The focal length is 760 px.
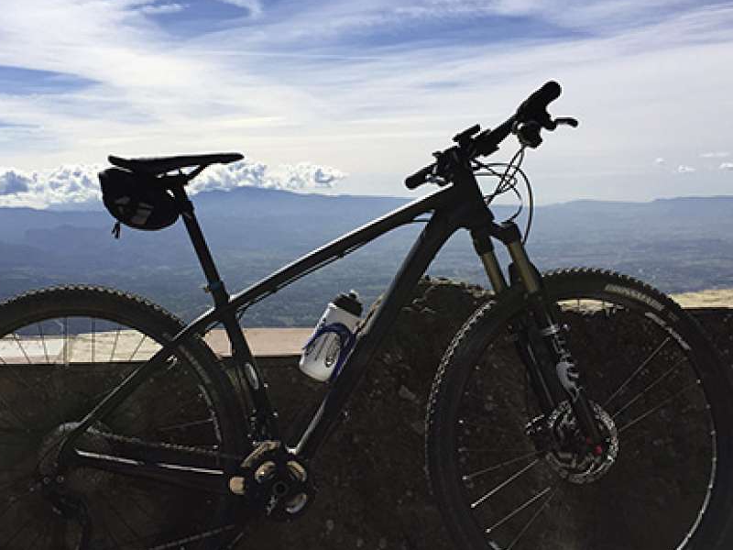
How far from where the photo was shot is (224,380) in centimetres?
313

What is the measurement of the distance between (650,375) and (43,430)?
3054mm

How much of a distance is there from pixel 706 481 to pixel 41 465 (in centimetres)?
324

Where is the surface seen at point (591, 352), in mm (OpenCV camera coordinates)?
(1151, 401, 3978)

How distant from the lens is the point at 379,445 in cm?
373

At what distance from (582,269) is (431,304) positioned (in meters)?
0.89

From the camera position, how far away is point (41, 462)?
3.11 m

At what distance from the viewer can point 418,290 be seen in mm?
3902

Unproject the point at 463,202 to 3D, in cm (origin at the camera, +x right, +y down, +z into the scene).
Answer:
(39, -29, 314)

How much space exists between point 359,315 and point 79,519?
1.49 meters

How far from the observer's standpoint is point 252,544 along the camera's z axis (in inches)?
139

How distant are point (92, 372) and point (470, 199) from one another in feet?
6.09

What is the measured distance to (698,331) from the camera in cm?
332

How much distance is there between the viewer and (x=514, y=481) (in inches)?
152

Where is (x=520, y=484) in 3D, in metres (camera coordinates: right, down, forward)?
(0.78, 1.06, 3.86)

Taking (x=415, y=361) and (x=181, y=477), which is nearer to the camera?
(x=181, y=477)

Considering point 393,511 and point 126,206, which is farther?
point 393,511

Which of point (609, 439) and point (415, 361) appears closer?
point (609, 439)

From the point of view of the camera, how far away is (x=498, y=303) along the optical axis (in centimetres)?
314

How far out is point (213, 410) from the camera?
10.3 feet

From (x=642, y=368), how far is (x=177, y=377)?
2.37 metres
